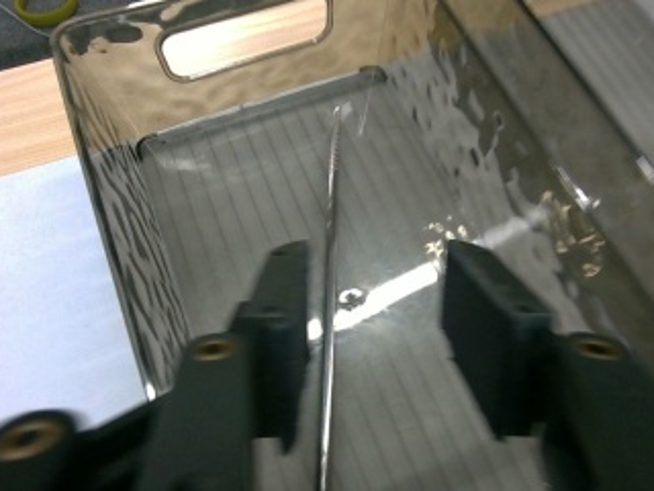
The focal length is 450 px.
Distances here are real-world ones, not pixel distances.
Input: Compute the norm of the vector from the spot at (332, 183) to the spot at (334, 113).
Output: ~46 millimetres.
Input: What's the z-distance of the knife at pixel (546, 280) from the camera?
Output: Not in frame.
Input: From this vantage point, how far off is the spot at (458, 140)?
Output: ~210 millimetres.
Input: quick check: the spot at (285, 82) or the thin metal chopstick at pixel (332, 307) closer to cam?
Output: The thin metal chopstick at pixel (332, 307).
